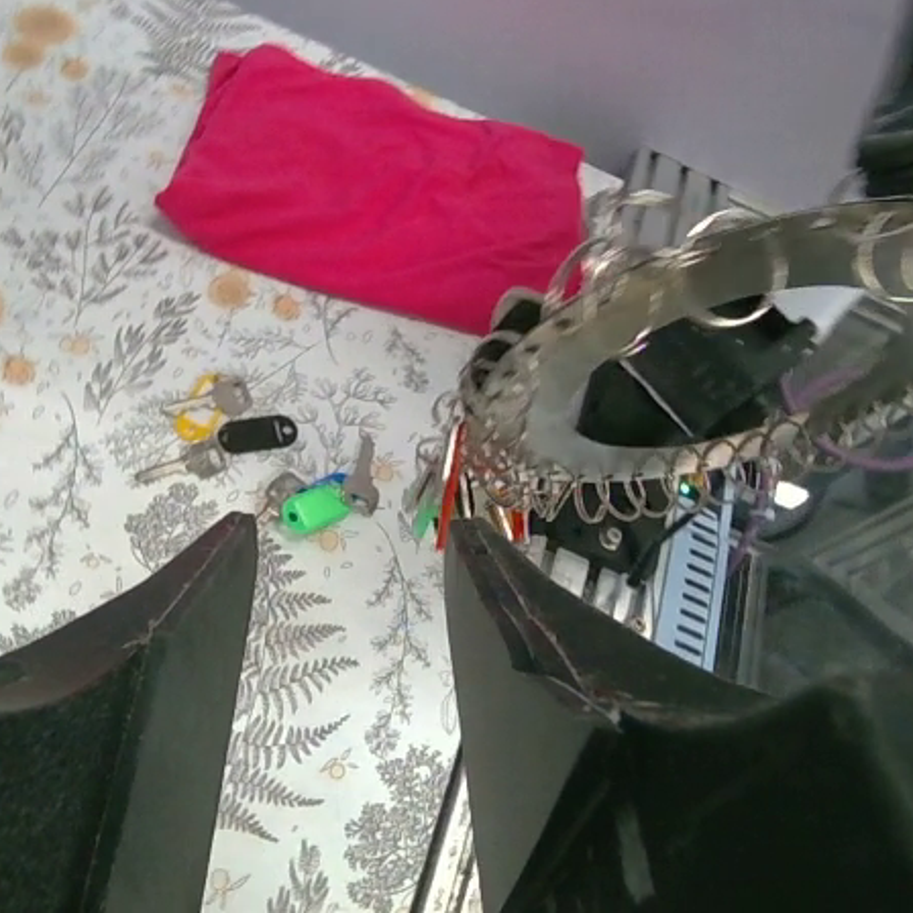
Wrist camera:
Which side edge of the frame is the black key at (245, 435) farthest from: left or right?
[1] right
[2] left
1
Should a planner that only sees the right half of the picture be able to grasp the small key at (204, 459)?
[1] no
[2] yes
1
